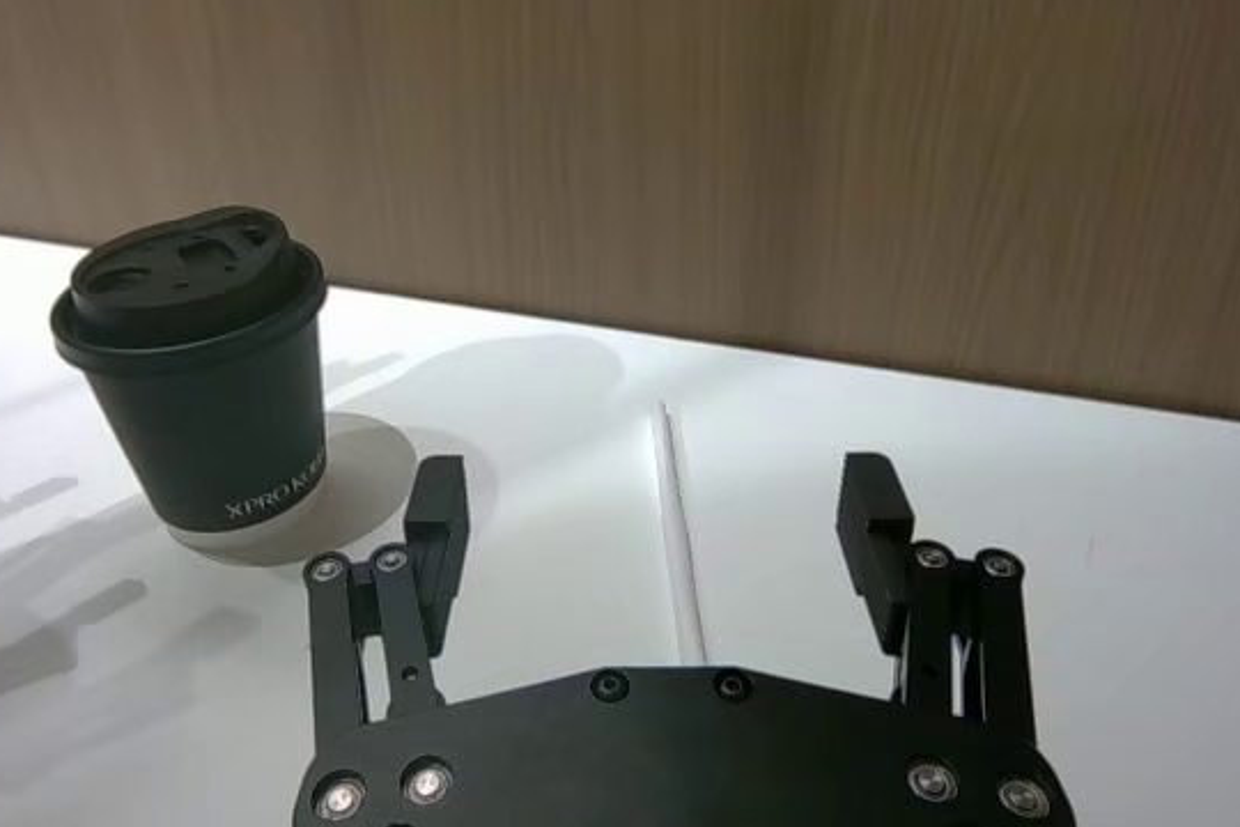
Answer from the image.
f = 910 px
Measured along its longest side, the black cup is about 114 mm.
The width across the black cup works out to 80 mm.
